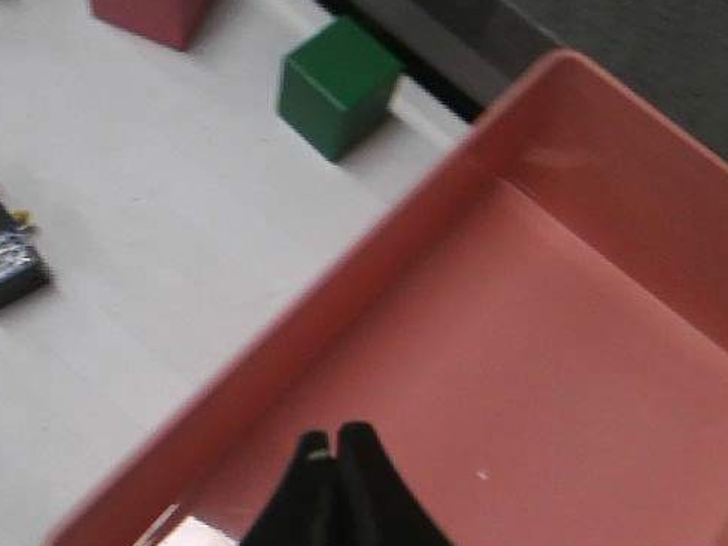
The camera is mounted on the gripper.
(1) Is the separation between the spot at <293, 309> and the camera under 200 mm?
Solution: no
(2) Please determine how far apart the spot at <299, 413> and the spot at <375, 452> are. Answer in mm.
Solution: It comes to 266 mm.
(3) The spot at <375, 452> and the spot at <299, 413>: which one is nearer to the camera?
Solution: The spot at <375, 452>, by the look of it.
(4) What is the depth value of the spot at <21, 218> (mm)?
Solution: It's about 372 mm away.
(5) I'd like to know the distance between the spot at <21, 218> and the spot at <293, 309>. Answer in mm.
Solution: Around 180 mm, point to point.
(6) Give an estimate of the distance between the spot at <418, 390> and the spot at <655, 85>. Answer in mm.
Solution: The distance is about 194 mm.
(7) What distance is the spot at <655, 85> from the camera at (mm)?
Solution: Somewhere near 378 mm.
